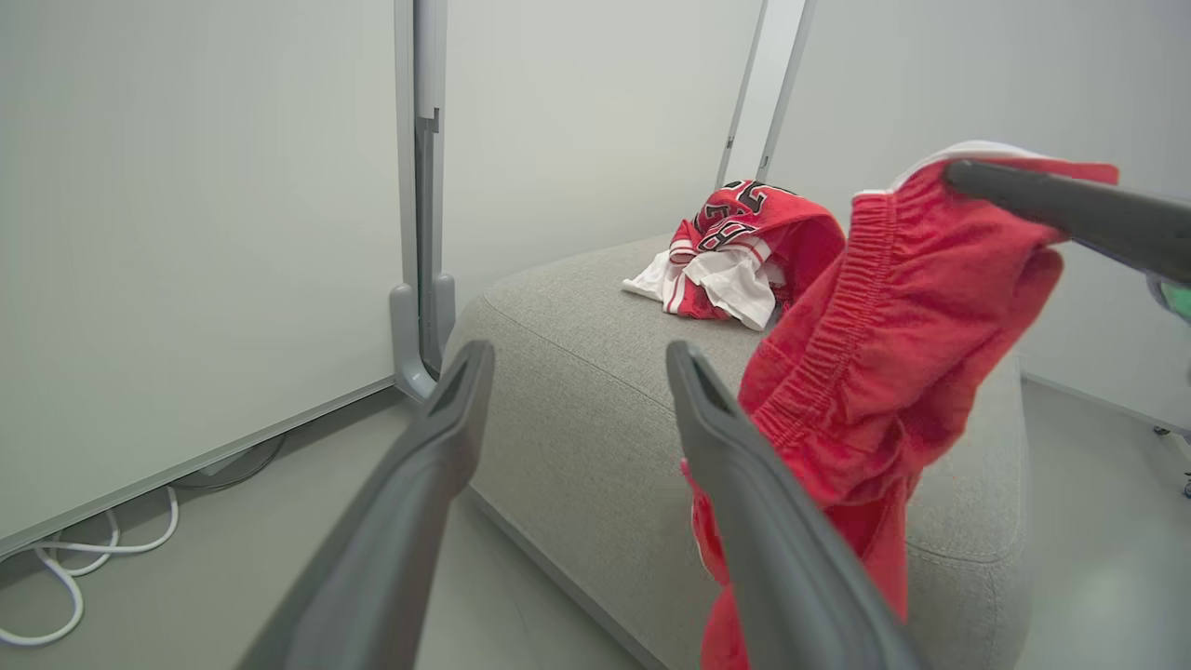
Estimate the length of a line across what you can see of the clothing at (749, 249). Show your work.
Physical size ≈ 14.8 cm
Endpoints: (685, 315), (801, 197)
Apparent size = √((801 − 685)² + (315 − 197)²) = 165 px
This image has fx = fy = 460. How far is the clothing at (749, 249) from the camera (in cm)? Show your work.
Depth = focal length × physical size / apparent size = 460 × 14.8 / 165 = 41.3 cm
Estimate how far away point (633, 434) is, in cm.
36.5
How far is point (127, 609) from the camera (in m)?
0.455
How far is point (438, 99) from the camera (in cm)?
63.8
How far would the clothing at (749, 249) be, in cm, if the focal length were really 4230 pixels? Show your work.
Depth = focal length × physical size / apparent size = 4230 × 14.8 / 165 = 379.4 cm
